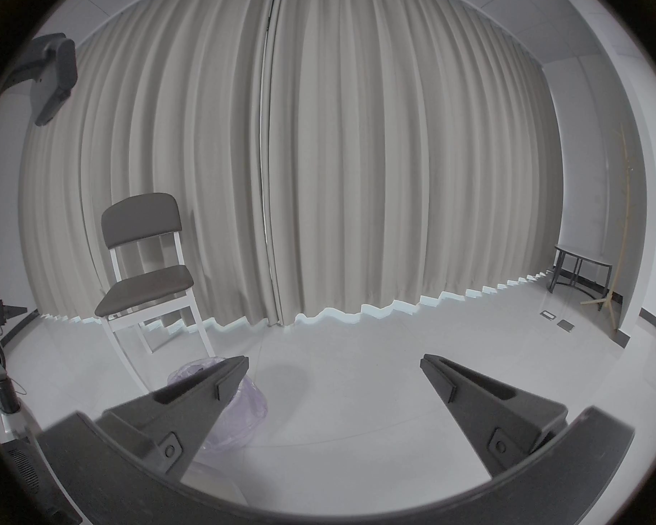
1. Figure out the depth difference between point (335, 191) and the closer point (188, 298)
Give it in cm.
by 33.9 centimeters
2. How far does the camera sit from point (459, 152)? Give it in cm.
Its depth is about 91.9 centimeters.
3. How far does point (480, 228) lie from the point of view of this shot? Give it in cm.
About 107.8 centimeters from the camera.
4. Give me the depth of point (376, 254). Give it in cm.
Somewhere near 102.1 centimeters.
